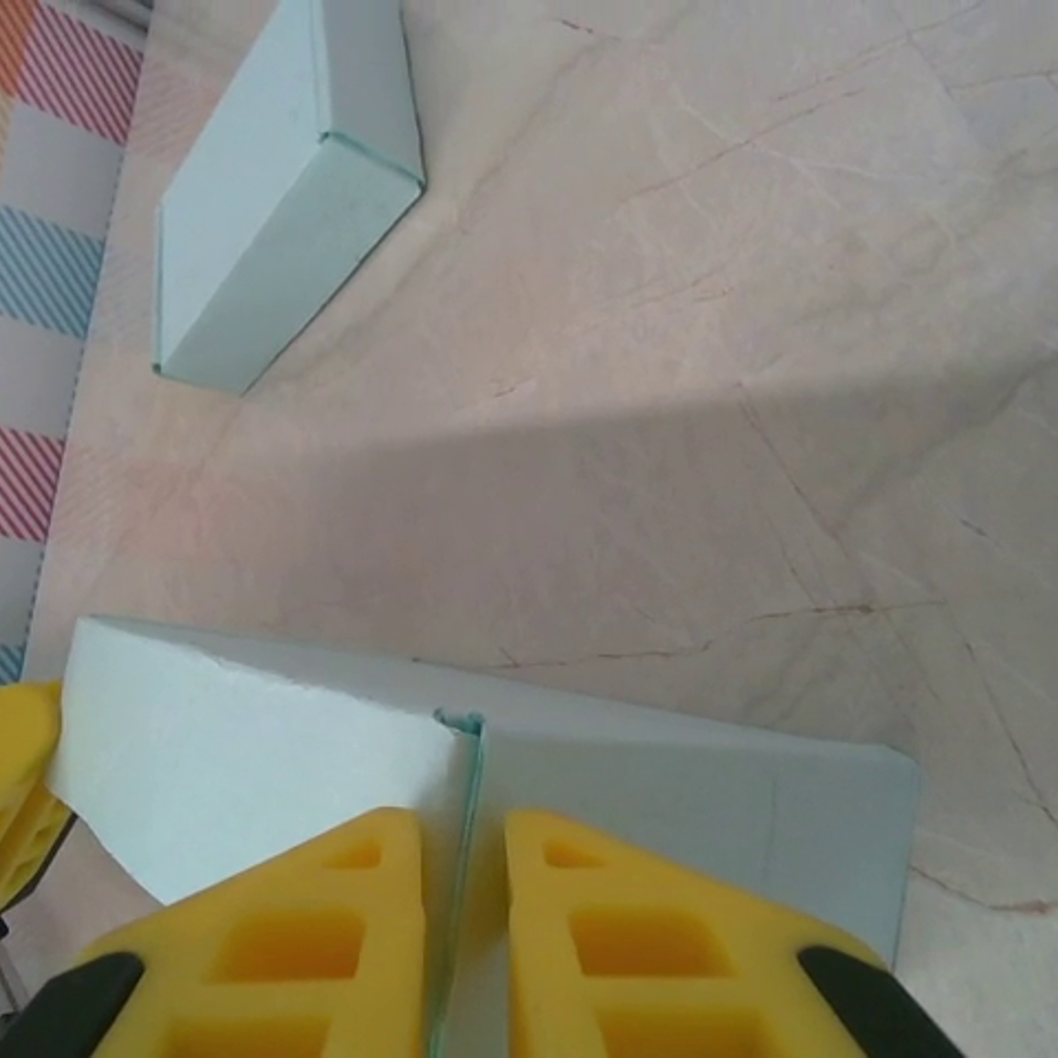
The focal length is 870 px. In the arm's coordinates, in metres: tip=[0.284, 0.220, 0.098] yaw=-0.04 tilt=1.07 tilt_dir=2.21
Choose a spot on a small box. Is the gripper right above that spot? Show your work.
Small box: pixel (300, 170)
Spot straight below the gripper: (877, 826)
Gap right in the picture ≈ -0.148 m
Gap up in the picture ≈ 0.212 m
Picture right, in the arm's axes = (cos(yaw), sin(yaw)) = (cos(-0.04), sin(-0.04)) = (0.999, -0.040)
Picture up, in the arm's axes = (-sin(yaw), cos(yaw)) = (0.040, 0.999)
Move = gap right × picture right + gap up × picture up = -0.148 × (0.999, -0.040) + 0.212 × (0.040, 0.999) = (-0.139, 0.218) m
Target = tip + move = (0.284, 0.220) + (-0.139, 0.218) = (0.145, 0.438) m
Distance to move = √((-0.139)² + 0.218²) = 0.259 m
Lined up (within 0.02 m)? 0.259 ≥ 0.02, so no
